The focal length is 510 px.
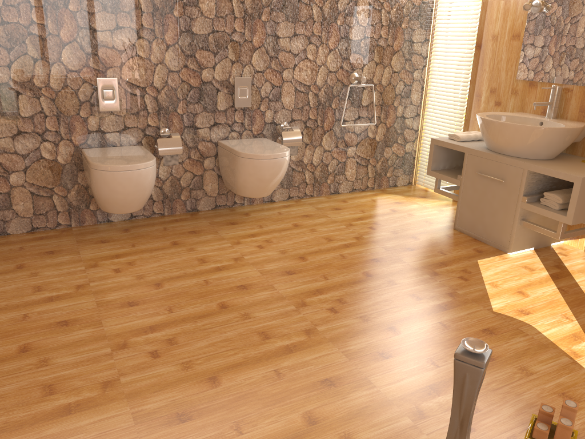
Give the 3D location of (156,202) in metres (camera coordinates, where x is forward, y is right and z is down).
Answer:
(3.44, -0.93, -0.12)

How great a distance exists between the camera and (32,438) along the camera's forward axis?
1.57 m

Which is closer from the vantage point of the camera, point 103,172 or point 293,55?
point 103,172

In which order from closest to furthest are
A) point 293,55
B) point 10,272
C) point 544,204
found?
point 10,272
point 544,204
point 293,55

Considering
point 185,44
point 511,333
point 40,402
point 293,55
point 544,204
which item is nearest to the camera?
point 40,402

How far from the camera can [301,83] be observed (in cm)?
367

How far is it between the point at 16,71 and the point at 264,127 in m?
1.58

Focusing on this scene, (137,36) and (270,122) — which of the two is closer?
(137,36)

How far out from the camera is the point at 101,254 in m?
2.89

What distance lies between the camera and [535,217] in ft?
10.1

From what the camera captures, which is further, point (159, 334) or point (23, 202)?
point (23, 202)

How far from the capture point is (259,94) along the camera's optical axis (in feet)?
11.6

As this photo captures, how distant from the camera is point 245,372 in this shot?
192cm

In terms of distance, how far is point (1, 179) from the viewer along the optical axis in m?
2.97

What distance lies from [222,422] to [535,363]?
4.15ft

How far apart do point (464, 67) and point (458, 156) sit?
2.75ft

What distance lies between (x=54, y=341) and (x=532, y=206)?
2.56m

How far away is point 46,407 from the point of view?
170 cm

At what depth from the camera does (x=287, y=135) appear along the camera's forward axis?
3.60 meters

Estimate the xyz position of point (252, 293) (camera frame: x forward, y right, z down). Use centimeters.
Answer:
(251, -20, 37)

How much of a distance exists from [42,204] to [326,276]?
1808 mm

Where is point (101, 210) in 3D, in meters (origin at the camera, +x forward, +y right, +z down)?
(3.29, -1.24, -0.06)

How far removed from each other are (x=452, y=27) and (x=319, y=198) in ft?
5.46
